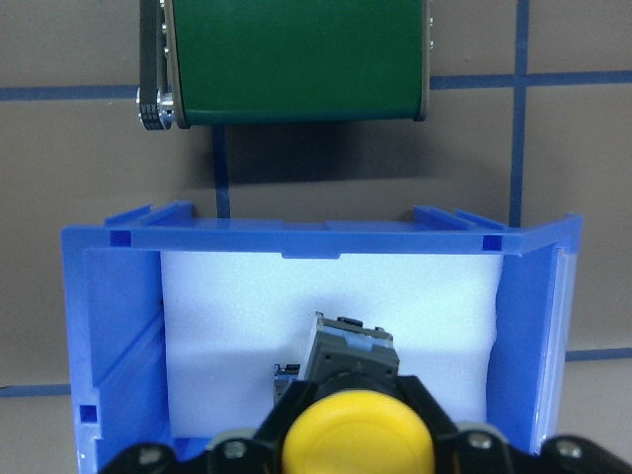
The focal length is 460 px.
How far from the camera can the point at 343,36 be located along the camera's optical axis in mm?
277

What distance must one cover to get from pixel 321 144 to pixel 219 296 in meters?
0.141

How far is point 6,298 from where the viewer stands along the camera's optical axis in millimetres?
365

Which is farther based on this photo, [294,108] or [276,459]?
[294,108]

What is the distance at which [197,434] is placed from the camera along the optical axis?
364mm

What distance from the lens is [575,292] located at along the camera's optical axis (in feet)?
1.278

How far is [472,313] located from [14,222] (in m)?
0.366

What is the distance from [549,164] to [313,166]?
0.192 metres

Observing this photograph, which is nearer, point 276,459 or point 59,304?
point 276,459

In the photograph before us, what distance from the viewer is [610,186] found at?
0.376 metres

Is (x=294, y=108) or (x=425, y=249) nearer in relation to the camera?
(x=425, y=249)

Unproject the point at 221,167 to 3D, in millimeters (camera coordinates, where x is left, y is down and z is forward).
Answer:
(78, -52, 356)

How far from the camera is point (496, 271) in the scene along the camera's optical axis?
355 millimetres

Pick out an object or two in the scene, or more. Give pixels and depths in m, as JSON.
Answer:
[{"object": "yellow button", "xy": [360, 434], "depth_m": 0.114}]

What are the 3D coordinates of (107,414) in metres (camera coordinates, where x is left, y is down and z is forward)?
(0.123, 0.104, 0.261)

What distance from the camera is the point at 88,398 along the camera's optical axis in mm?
249

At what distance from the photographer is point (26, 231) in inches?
14.06

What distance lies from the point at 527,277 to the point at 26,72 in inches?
15.62
